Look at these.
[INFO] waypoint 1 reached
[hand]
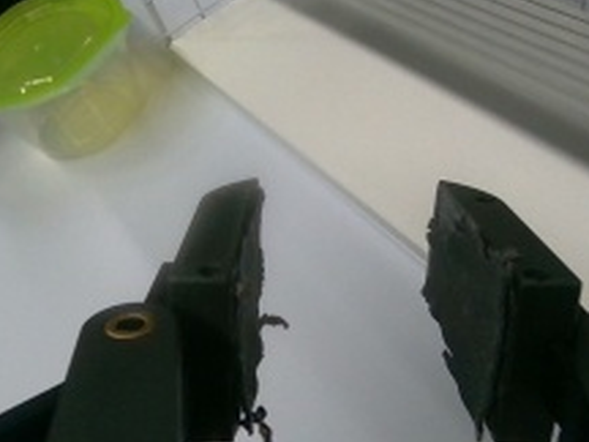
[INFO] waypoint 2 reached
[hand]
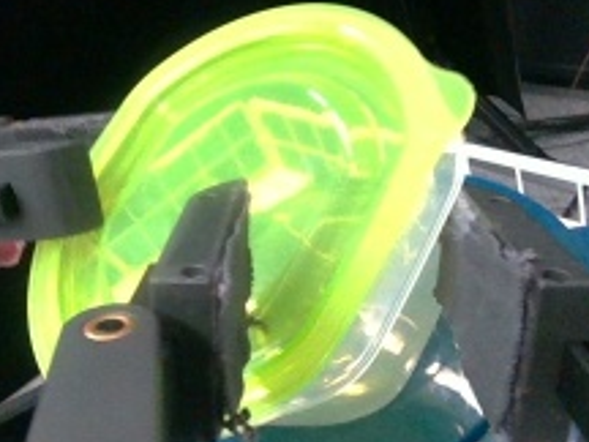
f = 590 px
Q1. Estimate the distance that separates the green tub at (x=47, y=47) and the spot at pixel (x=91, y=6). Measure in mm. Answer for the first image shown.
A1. 36 millimetres

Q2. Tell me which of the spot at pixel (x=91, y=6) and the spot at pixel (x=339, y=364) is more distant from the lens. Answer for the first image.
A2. the spot at pixel (x=91, y=6)

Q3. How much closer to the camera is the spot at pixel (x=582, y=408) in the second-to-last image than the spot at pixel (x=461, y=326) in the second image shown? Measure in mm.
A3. 24 millimetres

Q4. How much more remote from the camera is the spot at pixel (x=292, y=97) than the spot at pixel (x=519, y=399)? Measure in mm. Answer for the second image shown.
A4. 87 millimetres

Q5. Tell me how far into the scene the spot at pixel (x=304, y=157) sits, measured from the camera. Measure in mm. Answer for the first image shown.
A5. 288 millimetres

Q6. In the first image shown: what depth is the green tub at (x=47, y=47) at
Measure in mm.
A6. 346 millimetres

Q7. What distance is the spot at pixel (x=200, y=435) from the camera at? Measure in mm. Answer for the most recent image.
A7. 78 millimetres

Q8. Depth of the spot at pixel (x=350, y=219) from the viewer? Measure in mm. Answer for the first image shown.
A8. 273 millimetres

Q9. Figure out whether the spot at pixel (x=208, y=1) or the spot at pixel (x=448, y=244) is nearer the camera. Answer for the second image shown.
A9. the spot at pixel (x=448, y=244)

